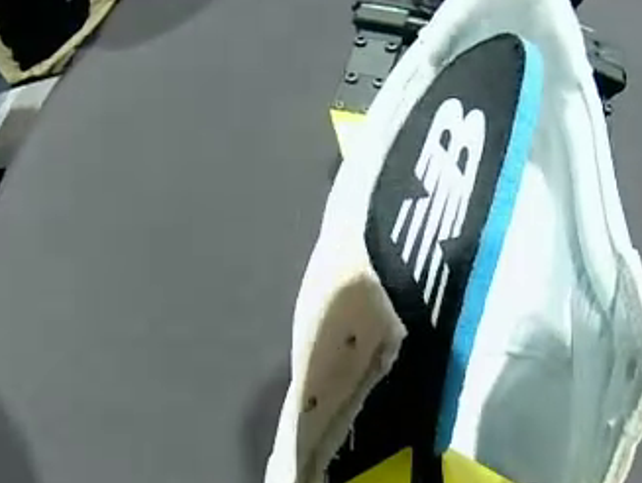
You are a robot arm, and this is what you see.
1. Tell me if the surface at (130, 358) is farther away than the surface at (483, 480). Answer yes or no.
Yes.
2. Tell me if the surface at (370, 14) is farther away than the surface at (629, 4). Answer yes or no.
No.
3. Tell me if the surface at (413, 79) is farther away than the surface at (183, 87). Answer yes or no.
No.
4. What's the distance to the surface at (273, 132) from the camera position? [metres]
0.231 meters.
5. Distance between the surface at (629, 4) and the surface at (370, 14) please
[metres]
0.291 meters.
